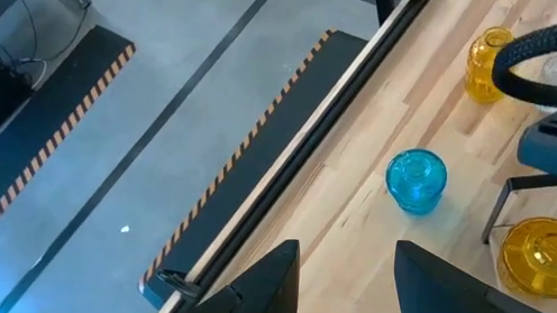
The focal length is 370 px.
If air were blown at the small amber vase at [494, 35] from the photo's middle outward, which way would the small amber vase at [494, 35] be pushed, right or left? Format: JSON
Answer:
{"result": "right"}
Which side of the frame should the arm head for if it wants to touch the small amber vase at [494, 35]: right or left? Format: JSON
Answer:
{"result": "right"}
